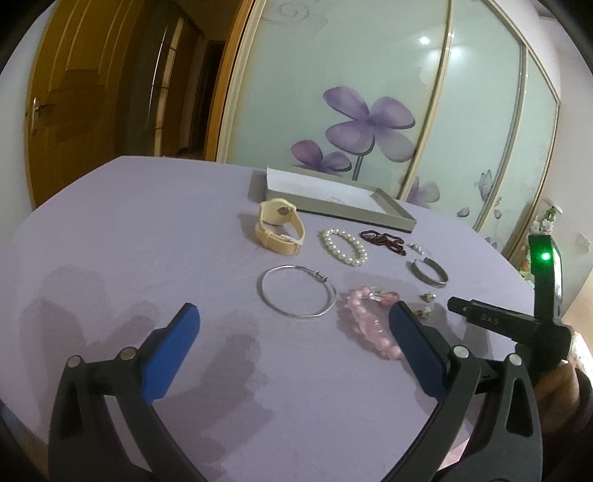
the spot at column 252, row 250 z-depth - 25.1 cm.
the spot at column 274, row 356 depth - 15.0 cm.
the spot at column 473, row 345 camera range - 18.9 cm.
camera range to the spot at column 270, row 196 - 35.0 cm.
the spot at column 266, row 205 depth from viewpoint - 28.9 cm.
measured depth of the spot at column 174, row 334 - 8.0 cm.
